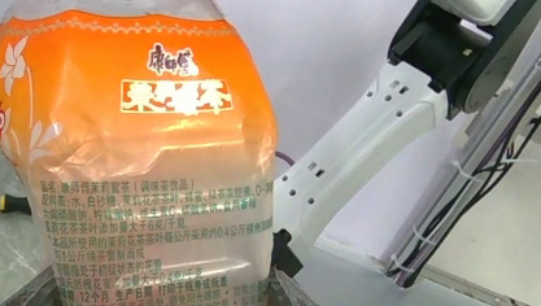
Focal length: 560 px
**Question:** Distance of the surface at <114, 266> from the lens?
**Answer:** ~11 cm.

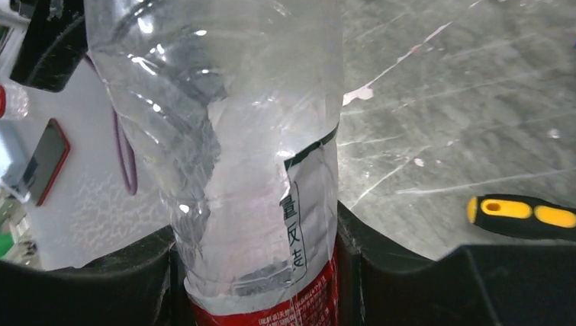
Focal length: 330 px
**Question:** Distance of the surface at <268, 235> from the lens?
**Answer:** ~8 cm.

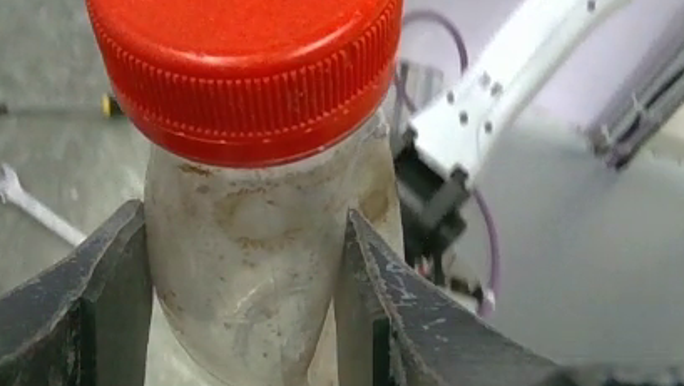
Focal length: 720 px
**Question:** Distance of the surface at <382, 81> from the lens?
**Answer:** ~9 cm.

